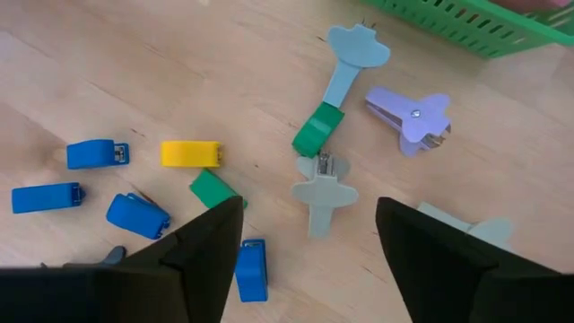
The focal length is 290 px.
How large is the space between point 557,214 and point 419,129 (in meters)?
0.12

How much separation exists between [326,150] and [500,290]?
0.16m

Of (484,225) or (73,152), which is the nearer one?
(484,225)

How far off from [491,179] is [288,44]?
0.17 meters

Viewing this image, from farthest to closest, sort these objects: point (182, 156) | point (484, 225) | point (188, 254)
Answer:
1. point (182, 156)
2. point (484, 225)
3. point (188, 254)

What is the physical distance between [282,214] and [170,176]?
0.283 ft

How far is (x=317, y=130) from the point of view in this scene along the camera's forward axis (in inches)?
7.36

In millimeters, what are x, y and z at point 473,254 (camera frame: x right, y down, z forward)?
(41, 20, 64)

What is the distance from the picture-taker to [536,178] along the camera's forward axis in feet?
0.64

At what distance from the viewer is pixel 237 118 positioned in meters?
0.21

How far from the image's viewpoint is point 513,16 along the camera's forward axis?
0.14m

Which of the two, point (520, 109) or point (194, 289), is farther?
point (520, 109)

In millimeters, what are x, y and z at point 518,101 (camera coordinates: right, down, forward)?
(160, -41, 197)

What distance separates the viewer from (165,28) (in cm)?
21.7

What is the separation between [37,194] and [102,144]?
57mm

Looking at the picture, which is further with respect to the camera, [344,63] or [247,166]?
[247,166]

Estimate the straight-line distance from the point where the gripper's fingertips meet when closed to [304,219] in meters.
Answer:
0.10

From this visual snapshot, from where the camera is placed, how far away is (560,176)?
193 millimetres

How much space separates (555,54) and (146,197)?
0.30 metres

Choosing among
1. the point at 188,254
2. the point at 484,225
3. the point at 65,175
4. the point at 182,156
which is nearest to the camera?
the point at 188,254

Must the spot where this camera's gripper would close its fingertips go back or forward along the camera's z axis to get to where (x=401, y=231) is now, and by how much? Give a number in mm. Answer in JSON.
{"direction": "back", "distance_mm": 22}

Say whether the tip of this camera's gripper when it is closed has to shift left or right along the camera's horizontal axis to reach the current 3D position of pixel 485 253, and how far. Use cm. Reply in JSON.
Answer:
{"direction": "right", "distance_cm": 3.4}

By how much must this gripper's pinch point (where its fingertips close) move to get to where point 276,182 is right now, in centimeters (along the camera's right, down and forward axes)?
(-1.7, -0.4, 9.7)

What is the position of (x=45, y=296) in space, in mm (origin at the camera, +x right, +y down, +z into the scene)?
(-28, 16, 34)

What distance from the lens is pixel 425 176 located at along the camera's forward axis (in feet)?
0.65

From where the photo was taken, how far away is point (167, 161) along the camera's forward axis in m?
0.19

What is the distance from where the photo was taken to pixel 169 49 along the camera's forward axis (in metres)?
0.22
